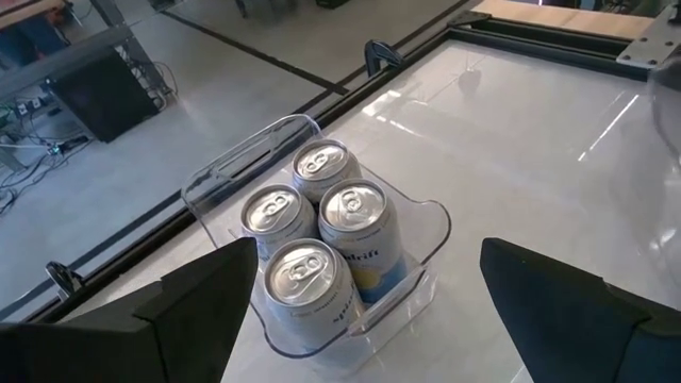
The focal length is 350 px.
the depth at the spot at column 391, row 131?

Roughly 526mm

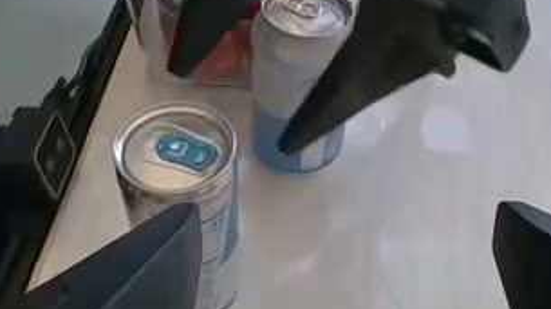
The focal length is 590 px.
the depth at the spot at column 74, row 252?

Roughly 371mm

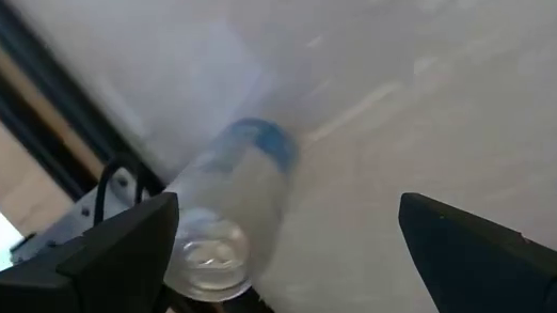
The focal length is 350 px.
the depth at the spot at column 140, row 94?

Roughly 276mm

